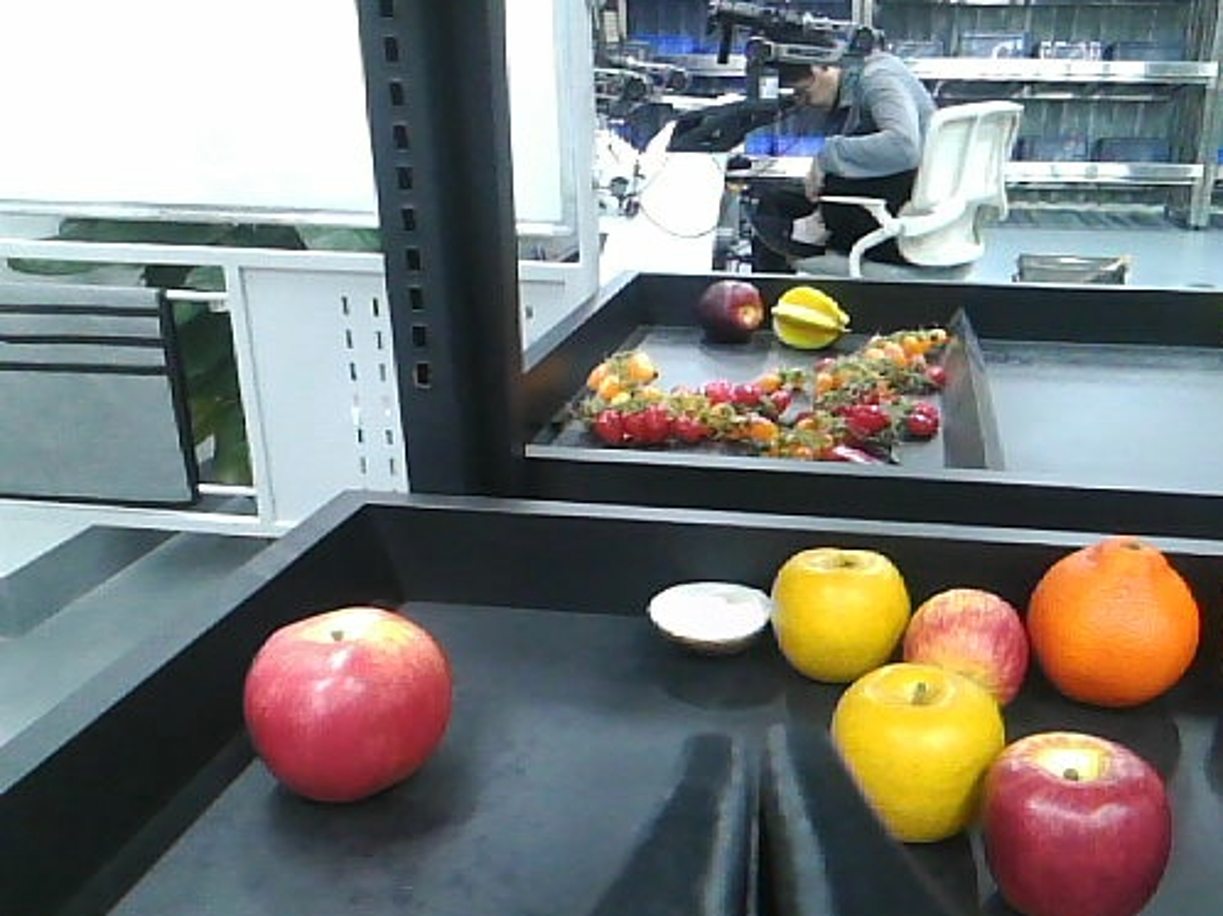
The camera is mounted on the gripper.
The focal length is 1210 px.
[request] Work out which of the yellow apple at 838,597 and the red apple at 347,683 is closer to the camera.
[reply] I'd say the red apple.
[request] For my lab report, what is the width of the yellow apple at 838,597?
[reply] About 3.2 inches, judging by the image.
